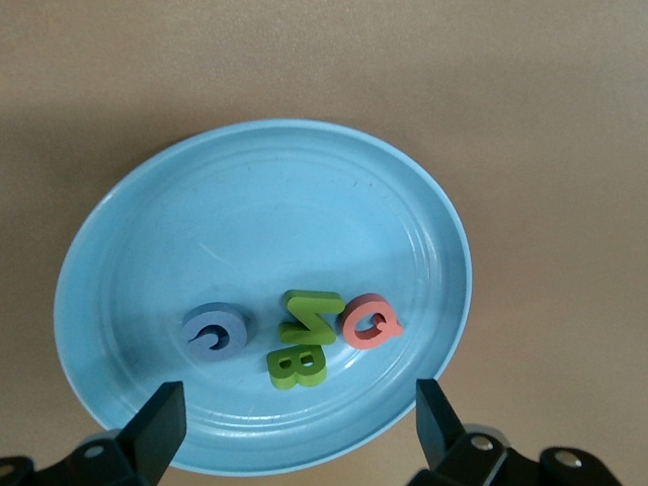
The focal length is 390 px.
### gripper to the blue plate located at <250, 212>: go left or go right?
Left

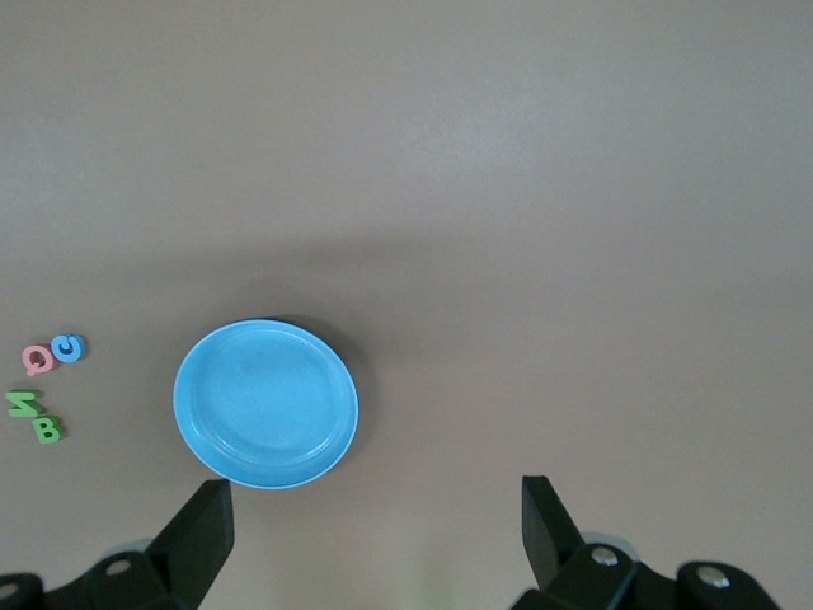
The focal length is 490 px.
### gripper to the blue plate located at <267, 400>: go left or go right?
Left

